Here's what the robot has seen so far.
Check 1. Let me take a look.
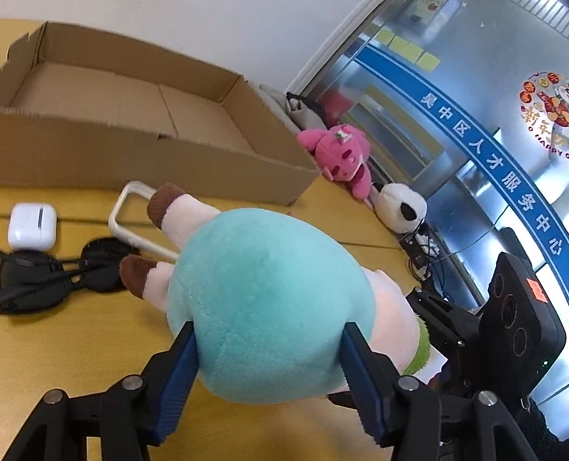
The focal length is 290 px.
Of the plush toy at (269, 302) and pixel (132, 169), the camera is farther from pixel (132, 169).
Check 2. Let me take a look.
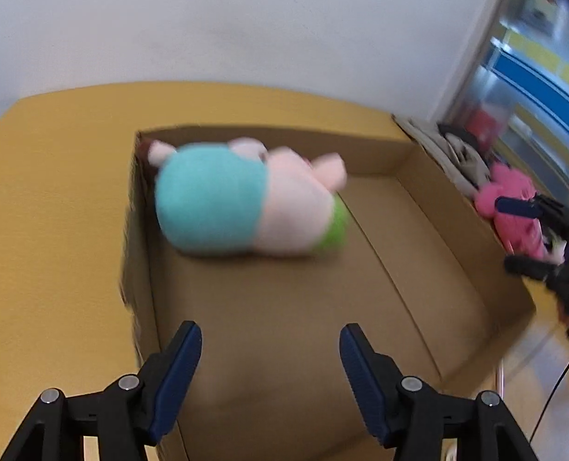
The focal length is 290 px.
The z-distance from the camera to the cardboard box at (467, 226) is 38.7 centimetres.
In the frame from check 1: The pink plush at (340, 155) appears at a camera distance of 65.8 centimetres.
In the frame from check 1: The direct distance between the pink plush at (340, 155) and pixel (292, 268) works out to 60.7 centimetres.
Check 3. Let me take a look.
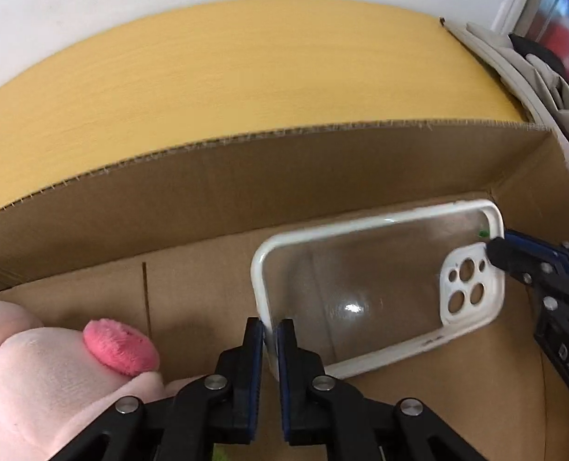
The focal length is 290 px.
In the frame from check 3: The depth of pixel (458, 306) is 16.6 centimetres.
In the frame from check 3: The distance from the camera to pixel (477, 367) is 16.5 centimetres.
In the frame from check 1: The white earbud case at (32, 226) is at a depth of 14.5 centimetres.
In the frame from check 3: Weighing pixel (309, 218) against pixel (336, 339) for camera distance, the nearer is pixel (336, 339).
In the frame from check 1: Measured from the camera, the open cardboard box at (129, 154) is 22.1 centimetres away.
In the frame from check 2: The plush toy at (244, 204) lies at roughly 24.1 centimetres from the camera.
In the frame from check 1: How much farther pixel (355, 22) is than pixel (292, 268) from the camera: 83.3 centimetres.
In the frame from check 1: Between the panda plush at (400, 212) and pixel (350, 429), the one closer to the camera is pixel (350, 429).
